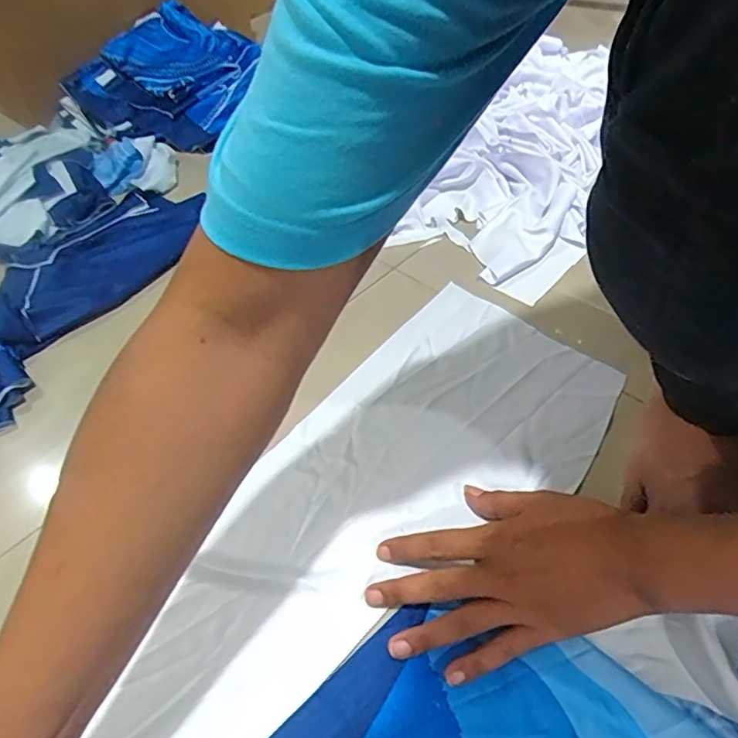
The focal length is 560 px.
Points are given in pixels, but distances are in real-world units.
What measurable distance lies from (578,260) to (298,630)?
0.495 meters

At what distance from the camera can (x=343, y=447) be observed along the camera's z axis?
0.508m

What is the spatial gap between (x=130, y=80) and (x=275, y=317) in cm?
85.9

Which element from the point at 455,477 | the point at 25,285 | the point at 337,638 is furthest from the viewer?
the point at 25,285

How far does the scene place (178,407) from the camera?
0.267 m

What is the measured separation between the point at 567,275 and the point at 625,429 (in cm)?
21.9

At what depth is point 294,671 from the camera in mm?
391

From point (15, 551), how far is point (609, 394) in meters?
0.533

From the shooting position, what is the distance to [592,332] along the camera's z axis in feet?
1.878

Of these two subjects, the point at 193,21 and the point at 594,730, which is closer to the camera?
the point at 594,730

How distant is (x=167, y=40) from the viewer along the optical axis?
0.945 meters

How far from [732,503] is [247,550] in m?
0.362

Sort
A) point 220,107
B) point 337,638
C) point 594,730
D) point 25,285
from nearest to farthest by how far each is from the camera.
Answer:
point 594,730 < point 337,638 < point 25,285 < point 220,107

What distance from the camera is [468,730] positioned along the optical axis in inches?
14.30

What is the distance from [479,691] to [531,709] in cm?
3.4

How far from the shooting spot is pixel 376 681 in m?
0.384

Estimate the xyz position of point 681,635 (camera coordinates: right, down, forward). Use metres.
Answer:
(0.210, 0.178, 0.377)

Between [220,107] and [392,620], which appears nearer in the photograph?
[392,620]

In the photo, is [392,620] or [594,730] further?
[392,620]

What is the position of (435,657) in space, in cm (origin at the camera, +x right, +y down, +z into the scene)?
(4.6, 19.8, 38.9)

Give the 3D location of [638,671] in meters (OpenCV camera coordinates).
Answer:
(0.179, 0.201, 0.375)

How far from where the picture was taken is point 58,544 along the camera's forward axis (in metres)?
0.259

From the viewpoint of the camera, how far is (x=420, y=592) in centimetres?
39.9
